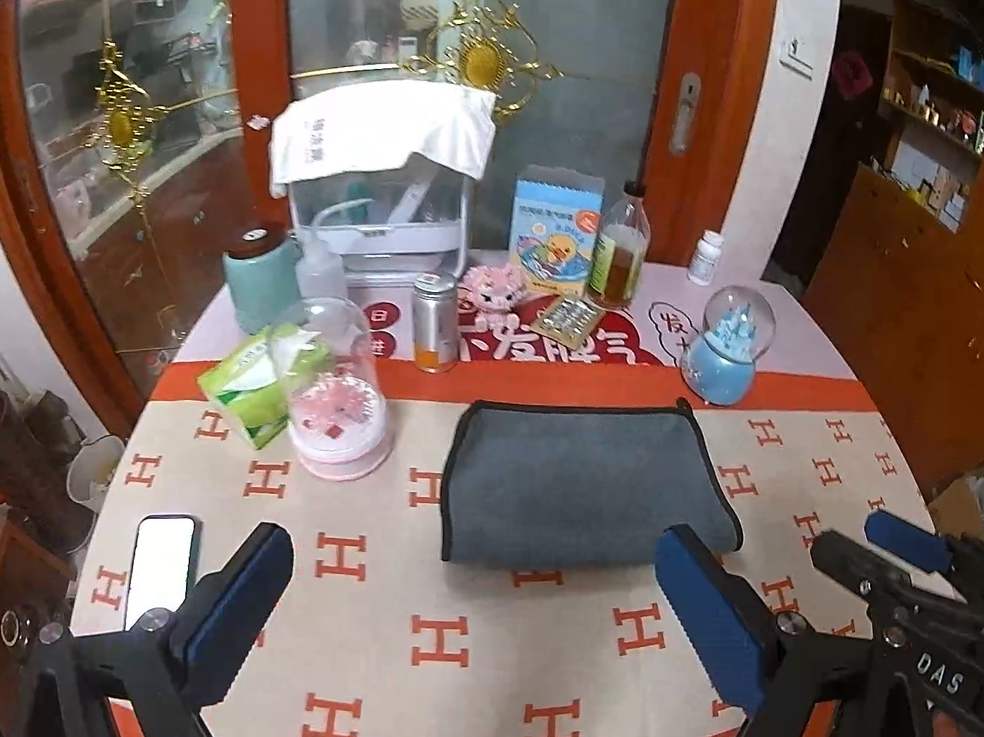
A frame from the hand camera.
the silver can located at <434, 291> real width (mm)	51
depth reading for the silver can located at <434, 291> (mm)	446
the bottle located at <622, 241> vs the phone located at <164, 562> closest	phone
